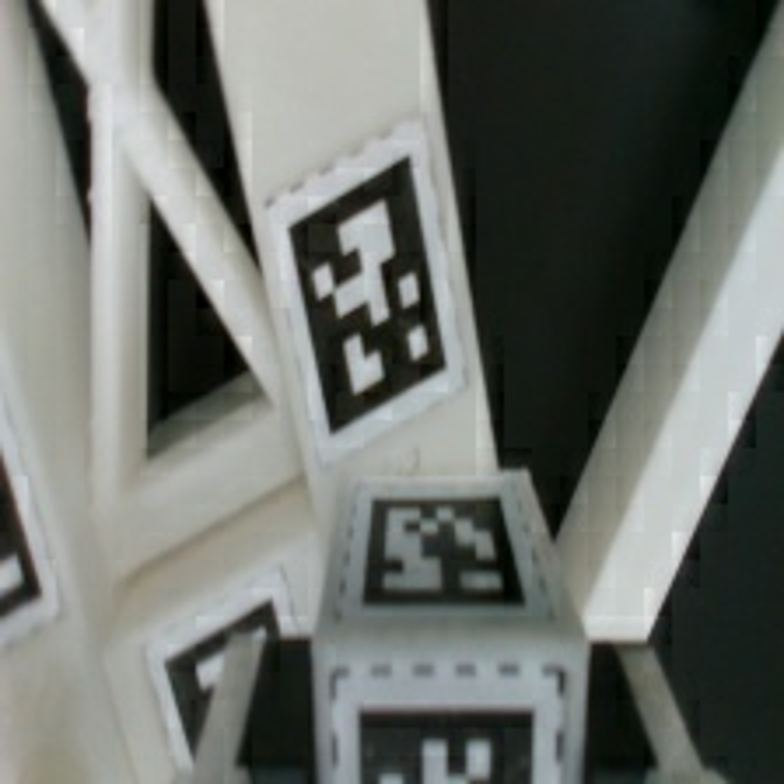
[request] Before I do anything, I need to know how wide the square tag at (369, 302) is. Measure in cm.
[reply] 4.0cm
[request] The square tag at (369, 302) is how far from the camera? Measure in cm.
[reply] 13.5cm
